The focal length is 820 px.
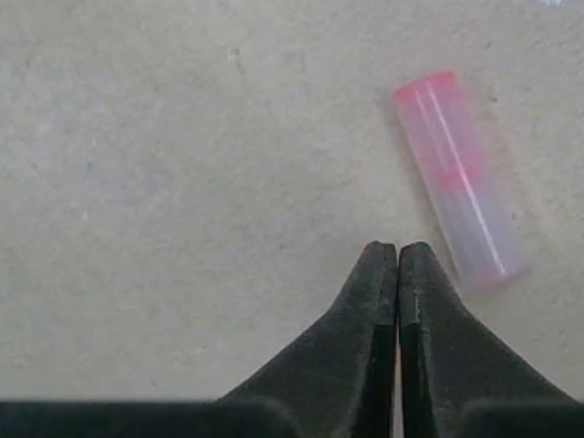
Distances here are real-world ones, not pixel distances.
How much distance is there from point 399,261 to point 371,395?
55mm

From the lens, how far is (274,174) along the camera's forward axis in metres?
0.162

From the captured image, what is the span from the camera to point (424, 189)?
0.510ft

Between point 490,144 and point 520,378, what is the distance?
7.5cm

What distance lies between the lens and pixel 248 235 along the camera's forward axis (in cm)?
16.5

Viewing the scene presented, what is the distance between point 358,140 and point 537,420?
0.413 feet

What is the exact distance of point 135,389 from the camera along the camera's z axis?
17.4cm

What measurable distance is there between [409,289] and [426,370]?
0.096 ft

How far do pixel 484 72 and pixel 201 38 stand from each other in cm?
5.6

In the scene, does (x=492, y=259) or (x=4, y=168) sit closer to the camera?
(x=492, y=259)

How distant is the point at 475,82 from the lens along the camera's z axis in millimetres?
151

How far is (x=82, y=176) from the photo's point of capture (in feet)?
0.564

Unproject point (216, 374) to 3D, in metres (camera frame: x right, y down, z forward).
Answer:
(-0.014, 0.031, 0.170)

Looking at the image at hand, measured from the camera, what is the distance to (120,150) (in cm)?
16.9

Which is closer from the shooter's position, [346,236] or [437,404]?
[437,404]

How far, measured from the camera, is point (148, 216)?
17.0cm

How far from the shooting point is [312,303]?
0.163m

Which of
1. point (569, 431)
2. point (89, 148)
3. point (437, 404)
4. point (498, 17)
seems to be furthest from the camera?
point (89, 148)

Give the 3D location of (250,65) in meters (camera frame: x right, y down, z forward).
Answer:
(-0.008, -0.030, 0.161)

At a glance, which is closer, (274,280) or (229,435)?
(229,435)

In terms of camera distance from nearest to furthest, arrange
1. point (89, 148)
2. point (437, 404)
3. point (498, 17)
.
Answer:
point (437, 404), point (498, 17), point (89, 148)

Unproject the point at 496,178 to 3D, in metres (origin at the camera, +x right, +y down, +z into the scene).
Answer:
(0.039, -0.008, 0.152)

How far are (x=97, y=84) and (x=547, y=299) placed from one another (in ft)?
0.323
